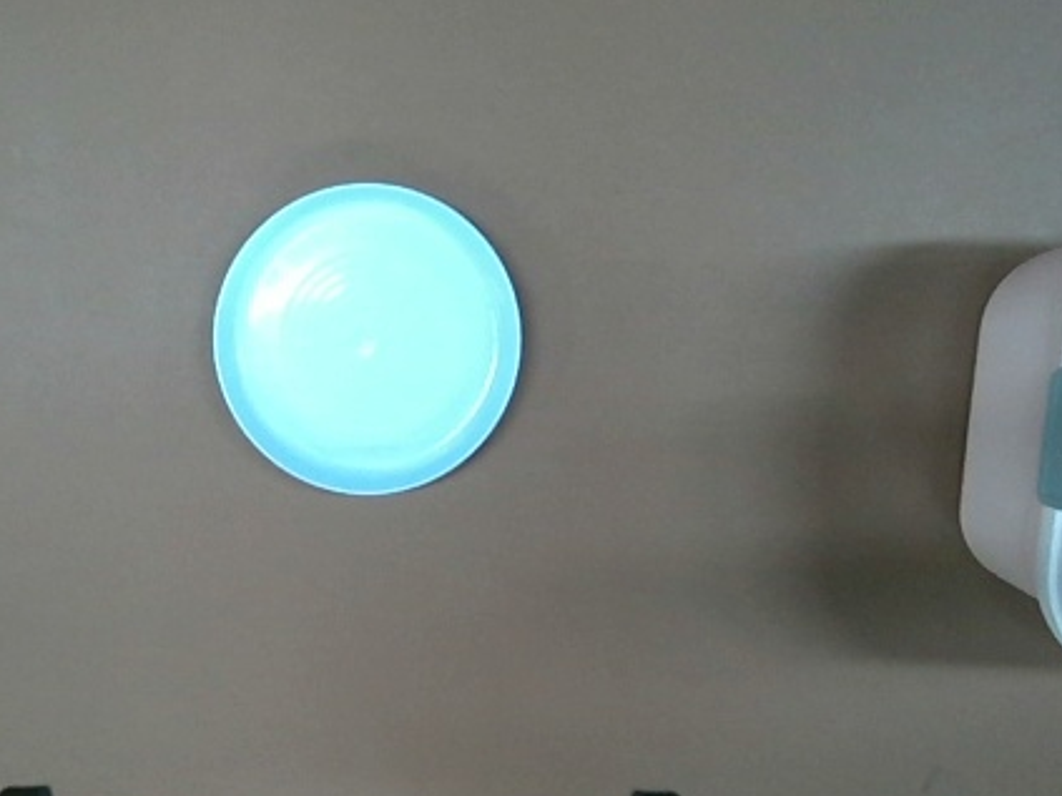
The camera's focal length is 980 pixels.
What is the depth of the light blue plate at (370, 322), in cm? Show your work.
Actual span ≈ 18.5 cm
Opposite edges: (367, 184), (367, 493)
Span in the image = 493 - 184 = 309 px
Depth = focal length · actual span / span in the image = 980 · 18.5 / 309 = 58.7 cm
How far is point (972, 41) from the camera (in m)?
0.556
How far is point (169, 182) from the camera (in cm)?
59.6
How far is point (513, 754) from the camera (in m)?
0.630
